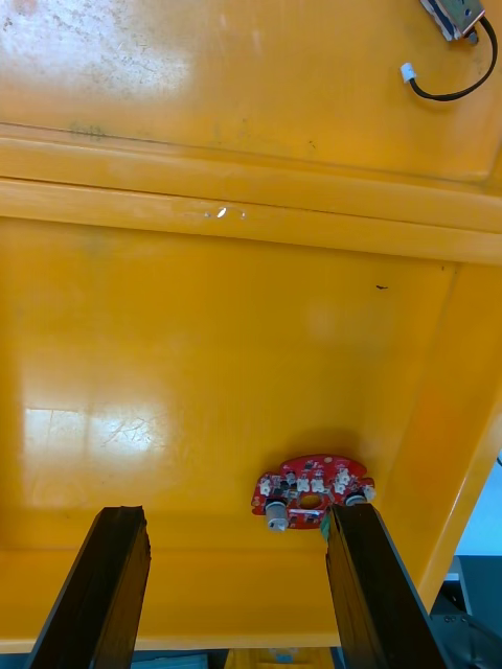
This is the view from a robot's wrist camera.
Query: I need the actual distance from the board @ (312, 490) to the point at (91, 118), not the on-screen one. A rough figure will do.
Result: approx. 28 centimetres
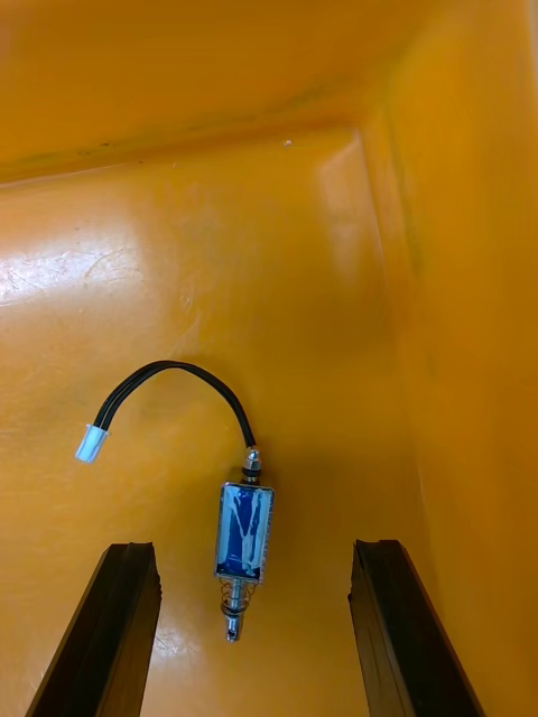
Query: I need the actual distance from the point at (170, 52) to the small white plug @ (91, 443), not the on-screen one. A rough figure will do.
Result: approx. 9 centimetres
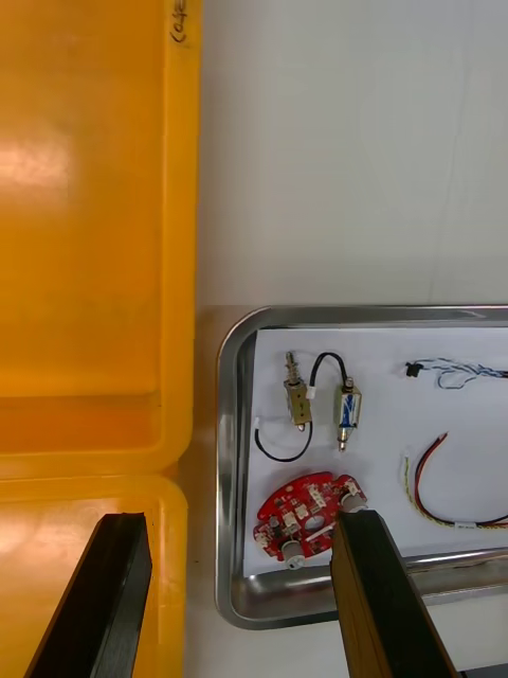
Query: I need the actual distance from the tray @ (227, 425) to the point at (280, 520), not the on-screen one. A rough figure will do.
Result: approx. 10 centimetres
